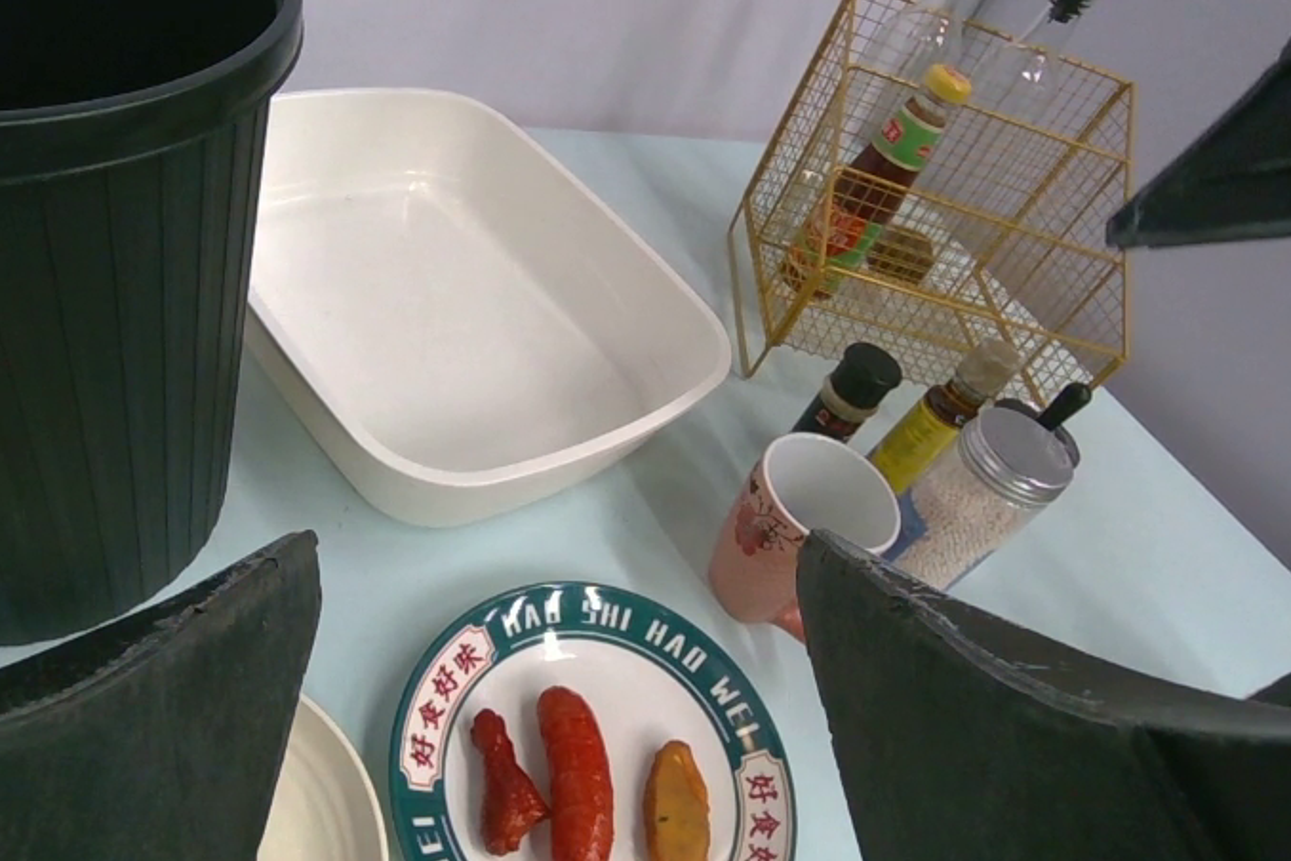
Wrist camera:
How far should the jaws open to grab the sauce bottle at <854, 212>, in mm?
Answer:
47 mm
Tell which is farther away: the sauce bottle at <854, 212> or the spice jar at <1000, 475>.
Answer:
The sauce bottle
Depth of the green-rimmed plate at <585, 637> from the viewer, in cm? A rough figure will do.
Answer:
45 cm
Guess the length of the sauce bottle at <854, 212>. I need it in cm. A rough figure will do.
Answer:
17 cm
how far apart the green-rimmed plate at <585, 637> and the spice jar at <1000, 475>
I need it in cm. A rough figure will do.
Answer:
24 cm
